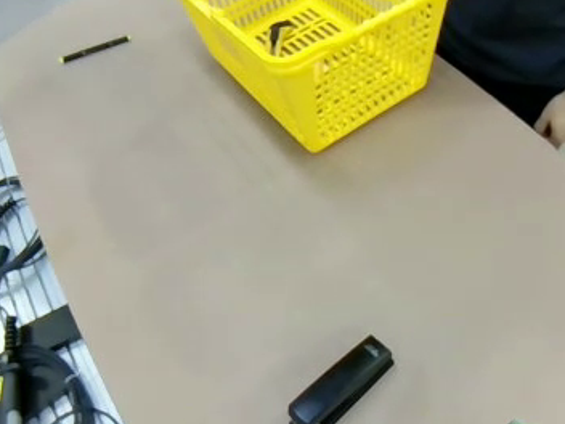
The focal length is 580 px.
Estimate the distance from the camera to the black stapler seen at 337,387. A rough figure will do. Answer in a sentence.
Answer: The image puts the black stapler seen at 337,387 at a depth of 515 millimeters.
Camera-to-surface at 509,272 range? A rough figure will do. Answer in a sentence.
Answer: Relative to the camera, the surface at 509,272 sits at a depth of 590 millimeters.
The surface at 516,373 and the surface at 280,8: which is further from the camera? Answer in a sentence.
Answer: Of the surface at 516,373 and the surface at 280,8, the camera is farther from the surface at 280,8.
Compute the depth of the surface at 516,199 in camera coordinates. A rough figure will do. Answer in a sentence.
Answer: From where the picture was taken, the surface at 516,199 is about 638 millimeters away.
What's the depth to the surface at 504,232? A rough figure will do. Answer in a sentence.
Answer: The camera sees the surface at 504,232 at a depth of 617 millimeters.
